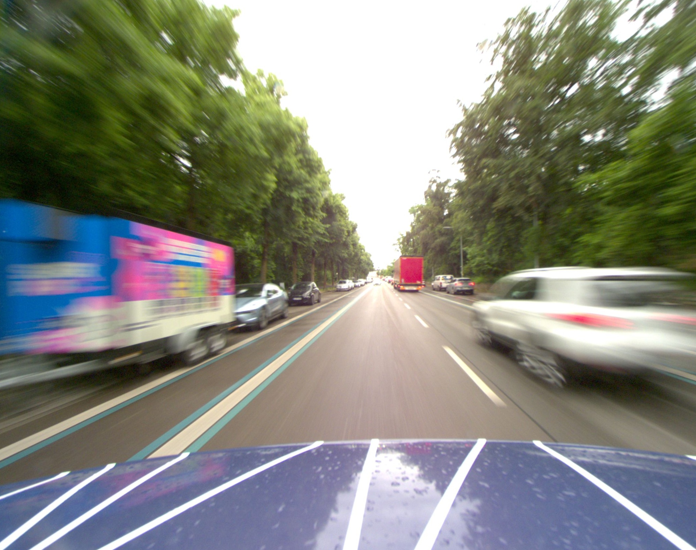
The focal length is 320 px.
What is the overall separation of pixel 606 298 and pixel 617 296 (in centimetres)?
10

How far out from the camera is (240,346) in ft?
27.9

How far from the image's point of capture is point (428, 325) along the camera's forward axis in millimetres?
10586

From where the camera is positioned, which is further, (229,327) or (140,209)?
(140,209)

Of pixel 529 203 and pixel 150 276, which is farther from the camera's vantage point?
pixel 529 203

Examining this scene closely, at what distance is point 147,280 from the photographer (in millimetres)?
5486

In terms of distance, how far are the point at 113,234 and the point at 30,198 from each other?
13.0 metres

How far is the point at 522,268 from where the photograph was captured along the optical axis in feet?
98.4

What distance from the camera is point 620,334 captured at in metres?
2.80

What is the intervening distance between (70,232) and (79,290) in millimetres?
843

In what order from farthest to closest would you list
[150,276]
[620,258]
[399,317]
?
1. [620,258]
2. [399,317]
3. [150,276]

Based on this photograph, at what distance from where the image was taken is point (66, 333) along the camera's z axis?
4.85 m

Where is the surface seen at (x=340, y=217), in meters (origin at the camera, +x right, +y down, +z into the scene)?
(-0.68, -6.98, 39.12)

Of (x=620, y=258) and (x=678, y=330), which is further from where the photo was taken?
(x=620, y=258)

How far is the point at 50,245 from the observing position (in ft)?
15.5

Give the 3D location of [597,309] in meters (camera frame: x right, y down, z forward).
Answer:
(2.73, 0.37, 3.20)

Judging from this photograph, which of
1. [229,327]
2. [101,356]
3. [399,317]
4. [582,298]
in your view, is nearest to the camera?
[582,298]

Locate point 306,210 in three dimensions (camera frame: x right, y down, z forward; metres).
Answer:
(-2.54, -4.11, 20.69)

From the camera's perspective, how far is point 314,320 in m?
13.2

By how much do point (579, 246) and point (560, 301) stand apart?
18.2m

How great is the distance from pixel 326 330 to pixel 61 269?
678 centimetres

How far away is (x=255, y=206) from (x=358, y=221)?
28.6m

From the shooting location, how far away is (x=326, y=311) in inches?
661
